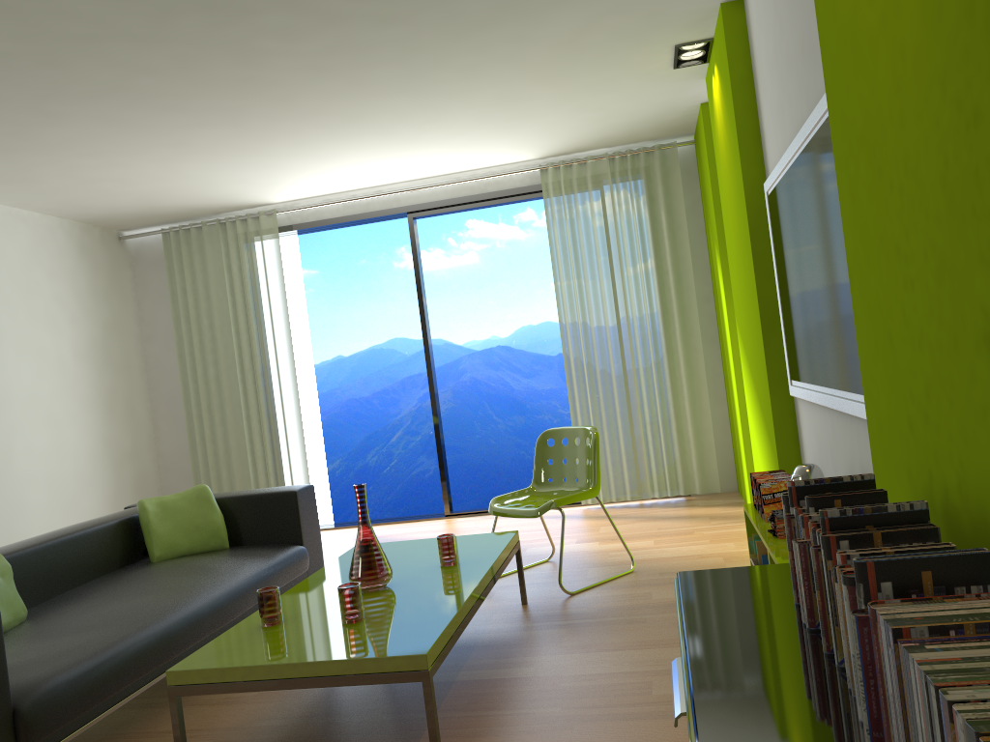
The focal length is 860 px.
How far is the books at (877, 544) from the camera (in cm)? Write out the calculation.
Edges: (848, 528), (848, 660)
Physical span ≈ 20.5 cm
Span in the image = 660 − 528 = 132 px
Distance from the camera = focal length × physical span ÷ span in the image = 860 × 20.5 ÷ 132 = 133.6 cm
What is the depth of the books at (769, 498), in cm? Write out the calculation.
Edges: (767, 470), (767, 521)
Physical span ≈ 21.0 cm
Span in the image = 521 − 470 = 51 px
Distance from the camera = focal length × physical span ÷ span in the image = 860 × 21.0 ÷ 51 = 354.1 cm
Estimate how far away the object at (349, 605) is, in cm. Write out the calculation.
Edges: (349, 582), (353, 623)
Physical span ≈ 13.9 cm
Span in the image = √((353 − 349)² + (623 − 582)²) = 41 px
Distance from the camera = focal length × physical span ÷ span in the image = 860 × 13.9 ÷ 41 = 291.6 cm
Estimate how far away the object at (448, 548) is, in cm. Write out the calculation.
Edges: (446, 533), (450, 567)
Physical span ≈ 13.8 cm
Span in the image = √((450 − 446)² + (567 − 533)²) = 34 px
Distance from the camera = focal length × physical span ÷ span in the image = 860 × 13.8 ÷ 34 = 349.1 cm
